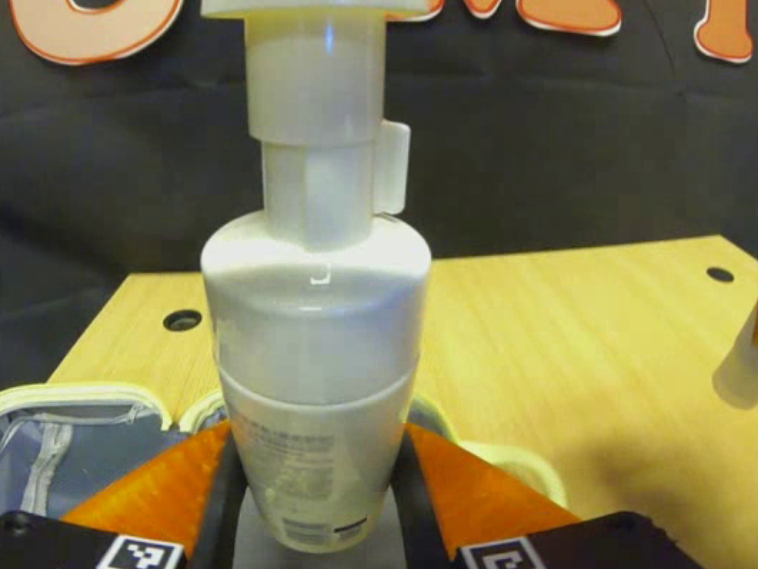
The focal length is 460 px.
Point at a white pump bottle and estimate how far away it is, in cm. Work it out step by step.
Pixel: (317, 262)
Edge pixels: (203, 252), (428, 252)
Size in pixels = 428 - 203 = 225 px
Actual size: about 4.5 cm
Depth = focal length * actual size / size in pixels = 460 * 4.5 / 225 = 9.2 cm
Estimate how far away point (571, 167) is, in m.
0.598
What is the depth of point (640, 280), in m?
0.596
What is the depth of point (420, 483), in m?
0.101
